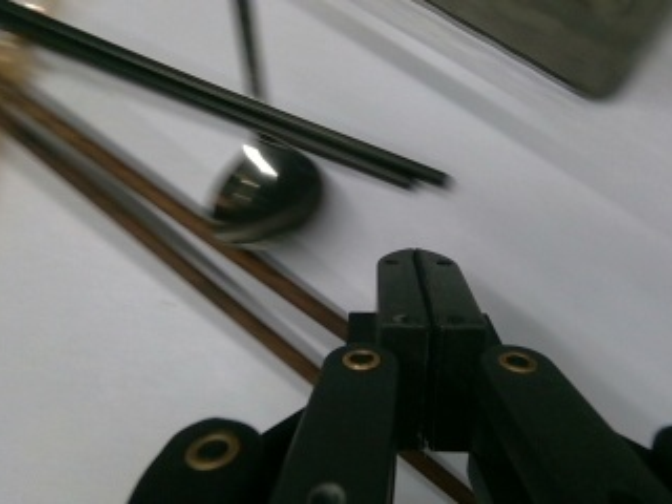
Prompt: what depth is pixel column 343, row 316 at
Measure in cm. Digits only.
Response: 13.5

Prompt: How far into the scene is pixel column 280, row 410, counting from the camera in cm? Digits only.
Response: 12.1

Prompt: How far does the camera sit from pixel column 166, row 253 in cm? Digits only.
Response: 14.4

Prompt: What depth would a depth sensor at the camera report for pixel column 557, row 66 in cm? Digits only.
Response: 15.2

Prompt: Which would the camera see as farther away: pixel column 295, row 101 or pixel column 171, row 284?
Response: pixel column 295, row 101

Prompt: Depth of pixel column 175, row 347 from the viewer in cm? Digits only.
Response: 13.2

